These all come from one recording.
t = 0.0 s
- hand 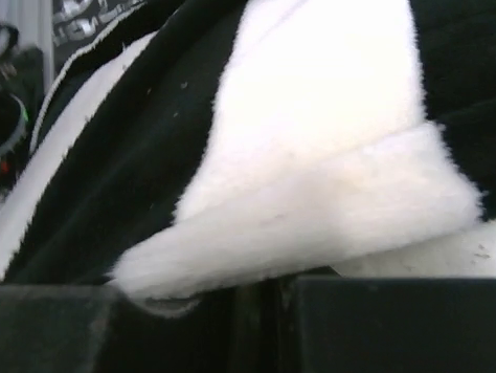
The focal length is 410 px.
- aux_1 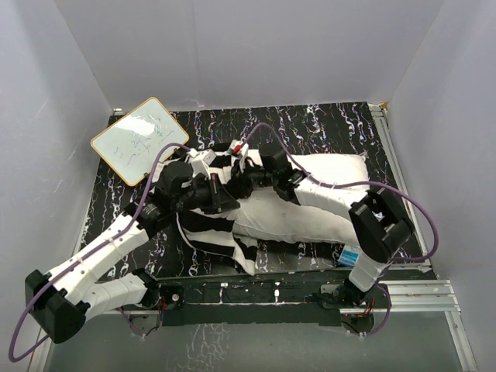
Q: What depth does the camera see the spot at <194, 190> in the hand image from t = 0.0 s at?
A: 94 millimeters
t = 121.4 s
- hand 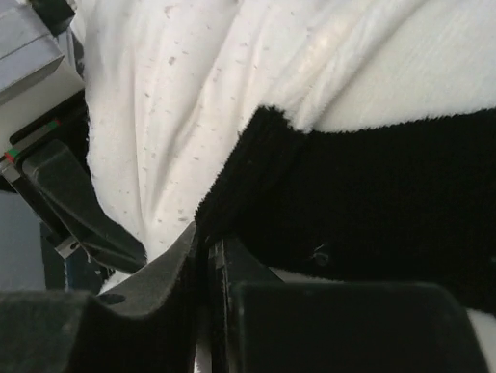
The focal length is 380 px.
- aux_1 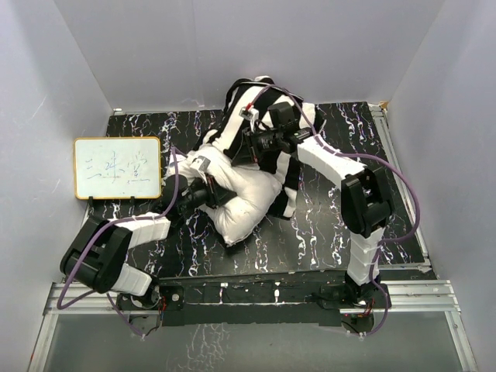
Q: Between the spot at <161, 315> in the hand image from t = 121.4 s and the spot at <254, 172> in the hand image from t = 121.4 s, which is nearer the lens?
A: The spot at <161, 315> in the hand image from t = 121.4 s
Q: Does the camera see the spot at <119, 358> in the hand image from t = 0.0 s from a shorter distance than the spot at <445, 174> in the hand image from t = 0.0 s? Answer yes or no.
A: Yes
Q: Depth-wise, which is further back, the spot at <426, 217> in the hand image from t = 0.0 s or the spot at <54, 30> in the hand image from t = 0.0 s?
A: The spot at <54, 30> in the hand image from t = 0.0 s
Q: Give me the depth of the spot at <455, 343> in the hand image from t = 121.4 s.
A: 33 millimeters
